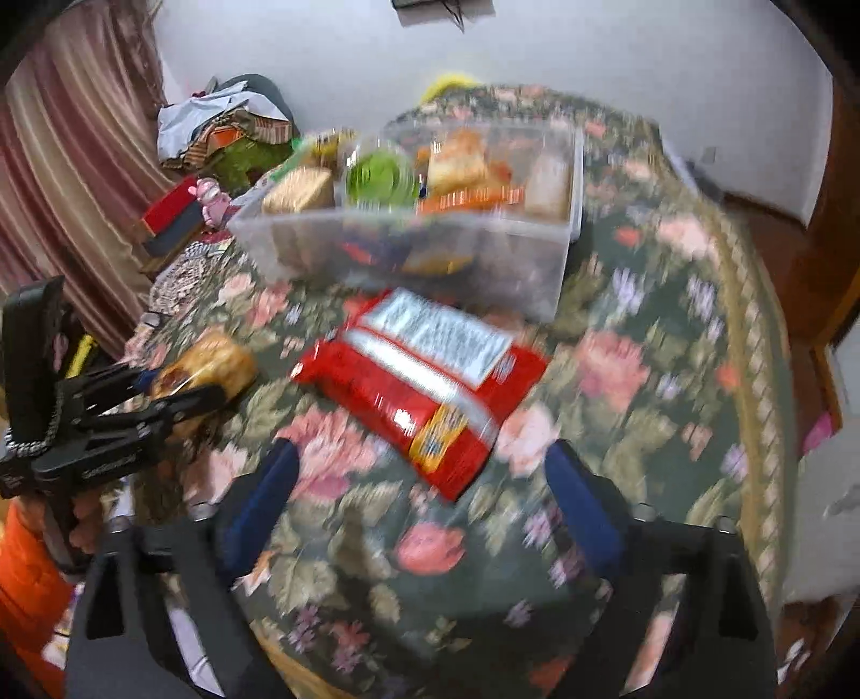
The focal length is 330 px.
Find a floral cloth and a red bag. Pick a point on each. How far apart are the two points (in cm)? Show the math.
Floral cloth: at (386, 591), depth ≈ 12.0 cm
Red bag: at (431, 377), depth ≈ 15.6 cm
Offset in the image plane ≈ 9.6 cm
Depth offset = 15.6 - 12.0 = 3.6 cm
Total distance = √(offset in the image plane² + depth offset²) = √(9.6² + 3.6²) = 10.3 cm
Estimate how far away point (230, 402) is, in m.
0.206
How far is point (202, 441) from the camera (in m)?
0.185
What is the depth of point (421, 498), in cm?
14.5
